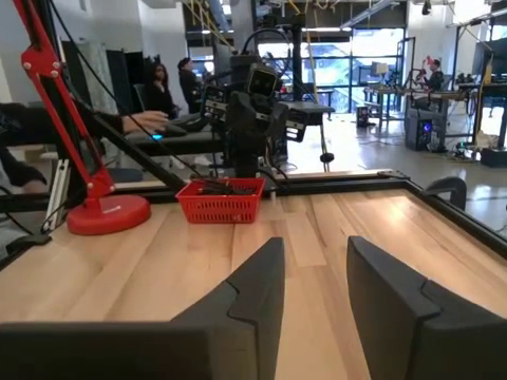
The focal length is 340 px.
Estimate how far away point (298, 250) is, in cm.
52.0
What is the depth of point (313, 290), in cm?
42.0
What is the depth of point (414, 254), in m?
0.499
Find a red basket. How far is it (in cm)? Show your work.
Pixel: (207, 209)
Endpoints: (179, 201), (259, 201)
Size in pixels = 259 - 179 = 80 px
Physical size ~ 14.1 cm
Distance = focal length * physical size / size in pixels = 340 * 14.1 / 80 = 59.9 cm
